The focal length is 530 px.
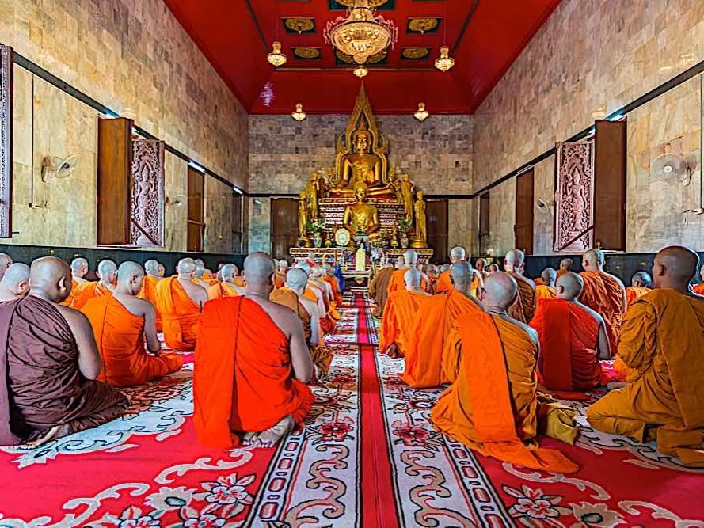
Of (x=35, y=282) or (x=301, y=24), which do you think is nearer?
(x=35, y=282)

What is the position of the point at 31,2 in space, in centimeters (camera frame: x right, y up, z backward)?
(-409, 333, -672)

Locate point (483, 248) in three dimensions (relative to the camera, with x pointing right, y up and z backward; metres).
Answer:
(4.37, 0.50, -17.76)

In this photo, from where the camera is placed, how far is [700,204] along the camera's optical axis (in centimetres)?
670

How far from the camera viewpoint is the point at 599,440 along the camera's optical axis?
11.4 ft

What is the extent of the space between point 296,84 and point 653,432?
57.3 feet

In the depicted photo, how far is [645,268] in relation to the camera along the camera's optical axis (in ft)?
25.8

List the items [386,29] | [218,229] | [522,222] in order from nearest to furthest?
[386,29] < [522,222] < [218,229]

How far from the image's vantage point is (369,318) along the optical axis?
405 inches

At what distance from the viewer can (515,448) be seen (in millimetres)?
3163

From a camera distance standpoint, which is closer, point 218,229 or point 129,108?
point 129,108

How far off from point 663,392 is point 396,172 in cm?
1669

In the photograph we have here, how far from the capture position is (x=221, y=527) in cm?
231

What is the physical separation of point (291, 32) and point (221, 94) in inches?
109

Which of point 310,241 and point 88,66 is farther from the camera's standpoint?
point 310,241

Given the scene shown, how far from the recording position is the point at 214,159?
15176mm

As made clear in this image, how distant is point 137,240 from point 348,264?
8807 mm

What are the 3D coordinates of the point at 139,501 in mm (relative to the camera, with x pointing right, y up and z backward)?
(-1013, -1133, -2518)

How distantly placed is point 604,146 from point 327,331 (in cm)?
533

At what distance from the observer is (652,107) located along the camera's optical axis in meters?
7.77

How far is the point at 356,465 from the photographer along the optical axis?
3012 mm

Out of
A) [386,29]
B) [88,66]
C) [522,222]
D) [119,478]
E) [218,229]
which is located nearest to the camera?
[119,478]

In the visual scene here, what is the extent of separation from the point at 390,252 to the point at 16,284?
1420cm
